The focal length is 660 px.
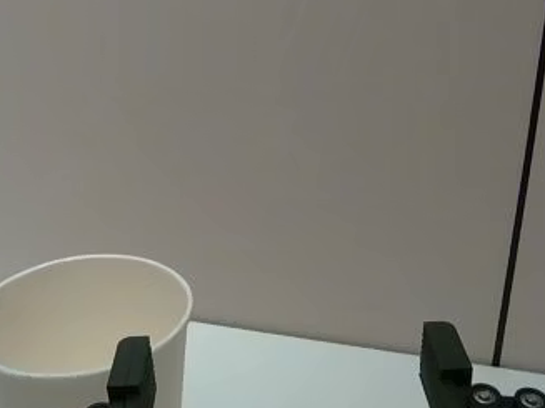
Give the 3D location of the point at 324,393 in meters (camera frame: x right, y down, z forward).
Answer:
(0.031, 0.112, 0.397)

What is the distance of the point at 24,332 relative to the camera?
29.4 cm

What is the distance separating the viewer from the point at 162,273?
304 millimetres

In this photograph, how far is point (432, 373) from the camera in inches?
6.12

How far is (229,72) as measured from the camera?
0.381 meters

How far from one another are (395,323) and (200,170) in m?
0.158

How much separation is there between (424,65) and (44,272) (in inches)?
8.68

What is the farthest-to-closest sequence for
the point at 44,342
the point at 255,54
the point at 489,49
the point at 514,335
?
1. the point at 514,335
2. the point at 255,54
3. the point at 489,49
4. the point at 44,342

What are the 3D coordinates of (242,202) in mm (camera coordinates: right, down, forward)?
(-19, -1, 416)

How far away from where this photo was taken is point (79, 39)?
394mm

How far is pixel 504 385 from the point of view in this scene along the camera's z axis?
406mm

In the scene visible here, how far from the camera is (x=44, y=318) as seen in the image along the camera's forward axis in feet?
0.993

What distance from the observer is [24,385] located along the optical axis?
24.3cm

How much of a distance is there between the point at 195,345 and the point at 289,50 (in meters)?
0.201

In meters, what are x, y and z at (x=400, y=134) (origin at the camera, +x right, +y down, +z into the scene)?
(0.073, -0.040, 0.372)

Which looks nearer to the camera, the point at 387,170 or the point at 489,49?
the point at 489,49

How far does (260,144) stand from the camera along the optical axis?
39.6cm

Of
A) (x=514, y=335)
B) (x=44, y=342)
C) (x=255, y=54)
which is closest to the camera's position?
(x=44, y=342)

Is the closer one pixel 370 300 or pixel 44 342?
pixel 44 342

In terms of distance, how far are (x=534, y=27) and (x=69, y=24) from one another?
266 mm

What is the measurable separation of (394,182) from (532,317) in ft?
0.391

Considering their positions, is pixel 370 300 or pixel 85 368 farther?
pixel 370 300

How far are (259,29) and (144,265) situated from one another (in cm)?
14.9
